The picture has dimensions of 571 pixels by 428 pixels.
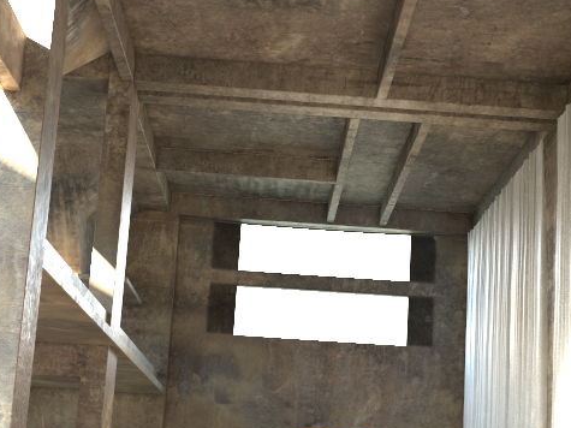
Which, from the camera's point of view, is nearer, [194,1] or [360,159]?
[194,1]

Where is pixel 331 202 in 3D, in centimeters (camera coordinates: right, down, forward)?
(117, -27, 2697)

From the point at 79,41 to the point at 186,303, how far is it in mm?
11201

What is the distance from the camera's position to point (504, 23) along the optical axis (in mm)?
17893

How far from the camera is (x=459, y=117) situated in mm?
20674

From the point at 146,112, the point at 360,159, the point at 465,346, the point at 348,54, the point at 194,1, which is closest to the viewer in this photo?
the point at 194,1

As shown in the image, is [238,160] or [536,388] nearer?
[536,388]

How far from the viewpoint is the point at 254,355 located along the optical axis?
28.2 m

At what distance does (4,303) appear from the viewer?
11477 mm

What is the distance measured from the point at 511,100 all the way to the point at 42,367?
991cm

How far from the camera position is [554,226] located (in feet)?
66.4

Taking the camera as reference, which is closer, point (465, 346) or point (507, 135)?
point (507, 135)

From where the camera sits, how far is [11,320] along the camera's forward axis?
11.4m

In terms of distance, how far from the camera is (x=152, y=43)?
19663 mm

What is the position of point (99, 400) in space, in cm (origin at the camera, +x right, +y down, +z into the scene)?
(-327, 328, 1841)

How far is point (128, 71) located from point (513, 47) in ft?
22.7

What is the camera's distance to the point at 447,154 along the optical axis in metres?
24.4

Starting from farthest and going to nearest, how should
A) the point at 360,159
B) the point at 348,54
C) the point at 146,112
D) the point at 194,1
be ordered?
the point at 360,159 > the point at 146,112 > the point at 348,54 > the point at 194,1

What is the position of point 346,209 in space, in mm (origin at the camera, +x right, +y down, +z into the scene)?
(1677, -97, 28935)

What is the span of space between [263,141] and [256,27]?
5931 mm

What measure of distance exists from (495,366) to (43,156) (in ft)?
47.2

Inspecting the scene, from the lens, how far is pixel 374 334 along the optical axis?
56.5m

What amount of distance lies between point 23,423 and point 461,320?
18.5 m
